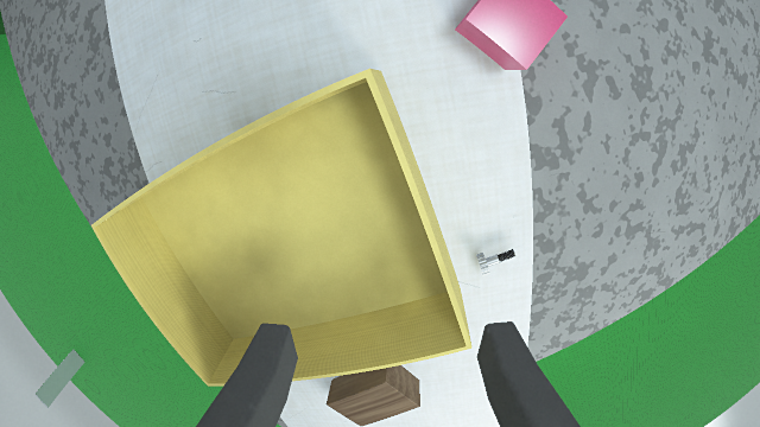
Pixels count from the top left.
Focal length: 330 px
In this image, the bolt sits on the gripper's right.
In this image, the bin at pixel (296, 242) sits on the gripper's left.
In this image, the cube at pixel (512, 30) sits on the gripper's right.
In this image, pixel (506, 234) sits on the gripper's right.
In this image, pixel (333, 204) sits on the gripper's left.
In this image, pixel (697, 45) sits on the gripper's right.
